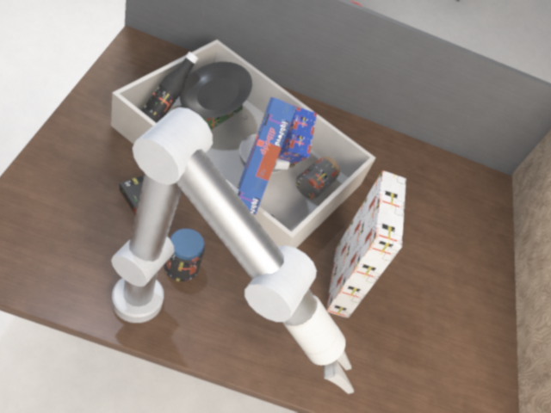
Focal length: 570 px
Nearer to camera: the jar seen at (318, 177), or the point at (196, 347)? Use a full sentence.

In this photo, of the jar seen at (318, 177) and the point at (196, 347), the one closer to the camera is the point at (196, 347).

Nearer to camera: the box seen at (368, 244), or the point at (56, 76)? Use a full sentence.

In this photo, of the box seen at (368, 244) and the point at (56, 76), the one closer to the camera is the box seen at (368, 244).

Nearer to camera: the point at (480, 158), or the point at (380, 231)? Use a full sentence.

In this photo, of the point at (480, 158) and the point at (380, 231), the one closer to the camera is the point at (380, 231).

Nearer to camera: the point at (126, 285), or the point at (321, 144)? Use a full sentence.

In this photo, of the point at (126, 285) and the point at (321, 144), the one closer to the camera is the point at (126, 285).

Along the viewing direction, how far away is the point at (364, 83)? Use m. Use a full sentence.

The depth of the point at (364, 83) is 1.80 m.

